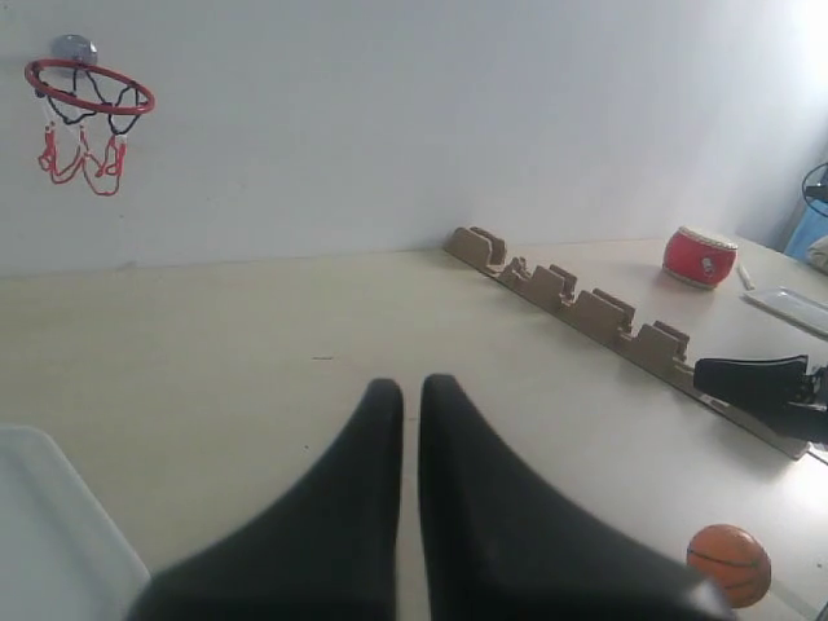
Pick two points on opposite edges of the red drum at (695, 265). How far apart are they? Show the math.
True size ≈ 10.9 cm
Edges: (688, 283), (708, 233)
Size in pixels = √((708 − 688)² + (283 − 233)²) = 54 px
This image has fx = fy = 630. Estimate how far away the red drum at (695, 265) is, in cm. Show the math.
Depth = focal length × true size ÷ size in pixels = 630 × 10.9 ÷ 54 = 127.2 cm
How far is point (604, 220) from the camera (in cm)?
144.8
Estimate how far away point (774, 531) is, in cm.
59.9
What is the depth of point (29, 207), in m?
0.637
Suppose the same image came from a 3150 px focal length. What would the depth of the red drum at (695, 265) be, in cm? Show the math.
Depth = focal length × true size ÷ size in pixels = 3150 × 10.9 ÷ 54 = 635.8 cm
